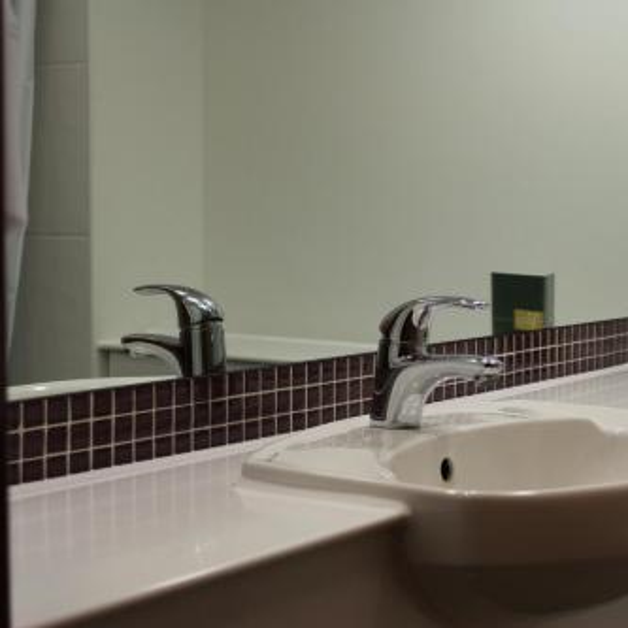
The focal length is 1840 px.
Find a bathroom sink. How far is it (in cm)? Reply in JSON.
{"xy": [530, 493], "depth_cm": 166.3}
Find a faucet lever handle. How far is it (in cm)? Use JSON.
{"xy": [419, 317], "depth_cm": 200.0}
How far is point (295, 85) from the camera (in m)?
2.073
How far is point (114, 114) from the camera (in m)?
1.834
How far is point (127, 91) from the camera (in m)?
1.852
